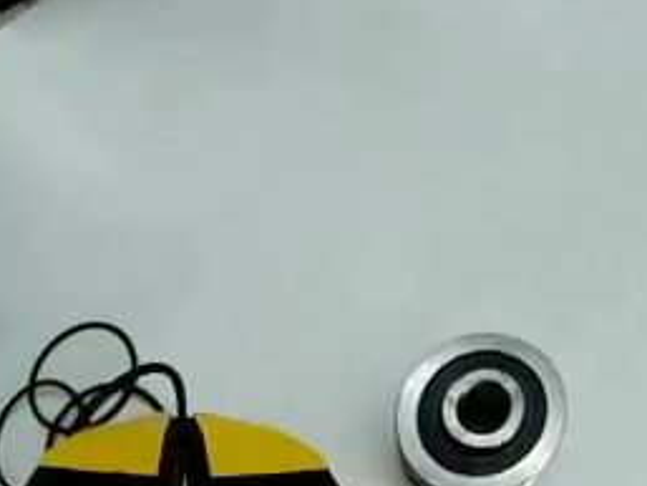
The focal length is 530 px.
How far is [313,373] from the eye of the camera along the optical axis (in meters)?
0.154

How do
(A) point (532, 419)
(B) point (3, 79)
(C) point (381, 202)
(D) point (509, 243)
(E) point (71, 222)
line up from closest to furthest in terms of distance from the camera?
1. (A) point (532, 419)
2. (D) point (509, 243)
3. (C) point (381, 202)
4. (E) point (71, 222)
5. (B) point (3, 79)

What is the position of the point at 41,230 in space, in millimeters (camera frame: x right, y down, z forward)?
(-127, -3, 218)

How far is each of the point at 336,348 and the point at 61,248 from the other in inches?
5.06

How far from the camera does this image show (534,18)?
23.9 cm

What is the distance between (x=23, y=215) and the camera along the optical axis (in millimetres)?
229

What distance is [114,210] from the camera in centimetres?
21.7

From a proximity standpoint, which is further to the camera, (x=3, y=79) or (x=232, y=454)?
(x=3, y=79)

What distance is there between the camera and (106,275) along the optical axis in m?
0.193

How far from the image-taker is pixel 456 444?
11.4 centimetres

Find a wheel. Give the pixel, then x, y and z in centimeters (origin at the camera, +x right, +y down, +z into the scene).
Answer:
(482, 416), at (3.8, 4.0, 11.6)

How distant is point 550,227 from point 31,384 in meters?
0.184

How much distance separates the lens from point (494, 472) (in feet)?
0.355

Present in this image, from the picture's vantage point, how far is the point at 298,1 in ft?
0.991

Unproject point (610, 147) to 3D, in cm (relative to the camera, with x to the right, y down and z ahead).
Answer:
(11.1, -3.0, 18.0)

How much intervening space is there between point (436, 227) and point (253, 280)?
6.4 cm

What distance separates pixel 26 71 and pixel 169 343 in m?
0.295

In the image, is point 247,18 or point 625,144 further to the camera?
point 247,18
